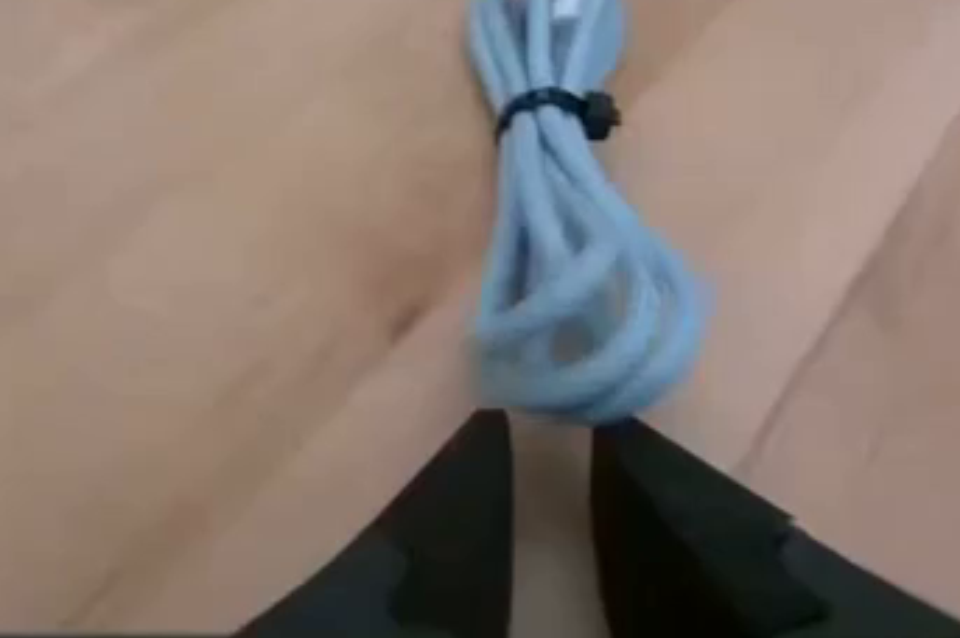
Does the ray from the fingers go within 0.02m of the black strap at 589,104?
nope

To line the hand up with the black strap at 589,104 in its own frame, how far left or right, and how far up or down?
right 0.8cm, then up 3.2cm

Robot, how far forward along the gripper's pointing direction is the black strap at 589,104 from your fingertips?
4.8cm

